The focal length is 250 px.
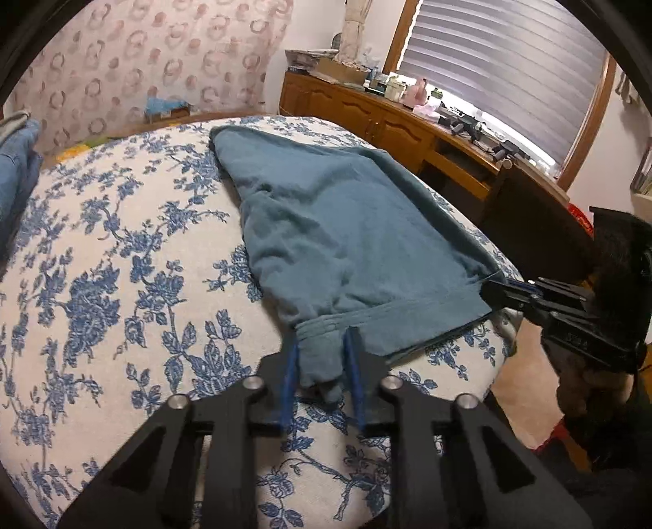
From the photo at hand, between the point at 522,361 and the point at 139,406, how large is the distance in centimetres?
63.7

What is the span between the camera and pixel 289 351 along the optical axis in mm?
99

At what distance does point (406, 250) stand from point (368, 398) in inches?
5.71

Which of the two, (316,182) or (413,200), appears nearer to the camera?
(316,182)

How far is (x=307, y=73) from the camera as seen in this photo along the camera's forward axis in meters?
1.549

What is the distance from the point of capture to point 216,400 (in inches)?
2.62

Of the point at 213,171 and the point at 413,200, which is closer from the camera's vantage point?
the point at 213,171

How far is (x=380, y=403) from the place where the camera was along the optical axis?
2.75 inches

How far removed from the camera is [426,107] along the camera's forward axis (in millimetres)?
1120

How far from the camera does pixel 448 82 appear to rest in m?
1.171

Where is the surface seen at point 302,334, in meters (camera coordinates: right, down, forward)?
(-0.010, 0.031, 0.120)

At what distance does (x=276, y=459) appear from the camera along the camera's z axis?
0.288 ft

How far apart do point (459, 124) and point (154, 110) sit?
6.454ft

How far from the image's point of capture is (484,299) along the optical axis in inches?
6.94

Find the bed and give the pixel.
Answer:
[102, 265]

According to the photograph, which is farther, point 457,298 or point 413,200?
point 413,200

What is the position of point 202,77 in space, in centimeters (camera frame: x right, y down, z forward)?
(-92.3, -147.0, 130.8)

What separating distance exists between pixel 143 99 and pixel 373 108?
5.404 ft
